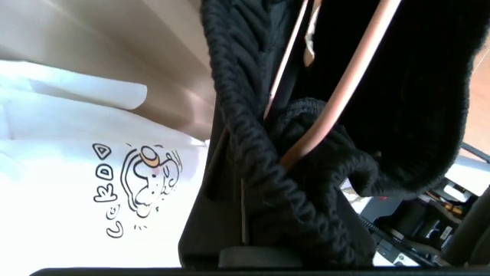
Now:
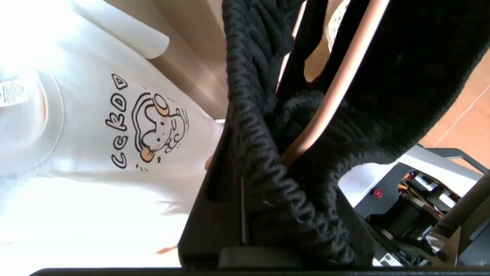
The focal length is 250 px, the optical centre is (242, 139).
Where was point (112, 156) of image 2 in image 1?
[107, 229]
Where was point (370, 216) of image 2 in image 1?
[379, 219]
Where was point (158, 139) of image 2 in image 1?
[153, 192]
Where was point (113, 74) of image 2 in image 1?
[94, 144]
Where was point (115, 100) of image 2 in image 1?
[101, 171]
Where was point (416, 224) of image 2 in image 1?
[424, 220]
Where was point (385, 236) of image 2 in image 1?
[395, 236]
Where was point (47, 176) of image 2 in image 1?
out of view
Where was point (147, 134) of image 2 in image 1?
[140, 192]
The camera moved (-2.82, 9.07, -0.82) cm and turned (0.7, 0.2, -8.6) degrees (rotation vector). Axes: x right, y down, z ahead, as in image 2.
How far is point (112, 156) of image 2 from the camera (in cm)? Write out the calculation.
Same point in image 1: (107, 229)
Lens distortion: small
Without the rotation = (107, 229) rotated by (-0.7, -0.2, 8.6) degrees = (93, 211)
Disparity in y = 211 − 156 = 55 px
Pixels from centre = 211 − 139 = 72 px
Depth = (focal length × move down − pixels from centre × move ahead) / disparity = (250 × 9.07 − 72 × (-0.82)) / 55 = (2267.5 − (-59.04)) / 55 = 2326.54 / 55 = 42.3 cm
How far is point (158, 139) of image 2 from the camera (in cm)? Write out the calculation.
Same point in image 1: (153, 192)
Lens distortion: small
Without the rotation = (153, 192) rotated by (-0.7, -0.2, 8.6) degrees = (145, 181)
Disparity in y = 181 − 139 = 42 px
Pixels from centre = 181 − 139 = 42 px
Depth = (focal length × move down − pixels from centre × move ahead) / disparity = (250 × 9.07 − 42 × (-0.82)) / 42 = (2267.5 − (-34.44)) / 42 = 2301.94 / 42 = 54.8 cm
